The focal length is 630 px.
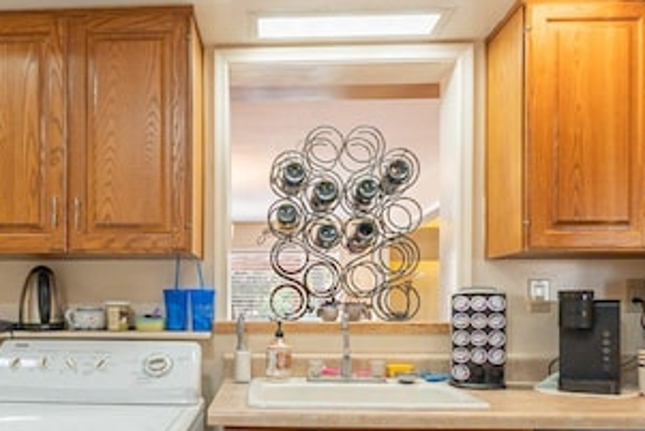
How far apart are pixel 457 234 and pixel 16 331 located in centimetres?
165

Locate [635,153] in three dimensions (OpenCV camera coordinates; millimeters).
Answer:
(943, -170, 2154)

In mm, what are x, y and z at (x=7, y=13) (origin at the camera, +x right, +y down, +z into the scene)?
(-1024, -646, 2031)

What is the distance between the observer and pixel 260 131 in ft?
13.8

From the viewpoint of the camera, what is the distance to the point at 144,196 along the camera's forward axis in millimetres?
1980

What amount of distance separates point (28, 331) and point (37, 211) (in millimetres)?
435

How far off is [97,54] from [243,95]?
0.72 m

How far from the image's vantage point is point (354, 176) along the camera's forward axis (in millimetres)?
2680

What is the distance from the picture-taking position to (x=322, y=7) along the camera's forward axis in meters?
2.14

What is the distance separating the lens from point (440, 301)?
2.57m

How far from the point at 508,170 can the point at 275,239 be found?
93 centimetres

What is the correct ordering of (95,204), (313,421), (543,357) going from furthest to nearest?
(543,357), (95,204), (313,421)

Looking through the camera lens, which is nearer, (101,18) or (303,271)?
(101,18)

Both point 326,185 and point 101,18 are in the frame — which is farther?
point 326,185

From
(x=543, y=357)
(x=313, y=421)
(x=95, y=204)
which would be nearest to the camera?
(x=313, y=421)

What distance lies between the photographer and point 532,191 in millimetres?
2115

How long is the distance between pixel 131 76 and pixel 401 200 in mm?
1193

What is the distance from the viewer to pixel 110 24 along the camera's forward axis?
6.73ft

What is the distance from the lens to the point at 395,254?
2588 millimetres

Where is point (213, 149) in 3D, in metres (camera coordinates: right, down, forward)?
(-0.42, -0.24, 2.39)

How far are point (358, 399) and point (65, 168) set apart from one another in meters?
1.22

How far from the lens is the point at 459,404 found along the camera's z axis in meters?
1.74
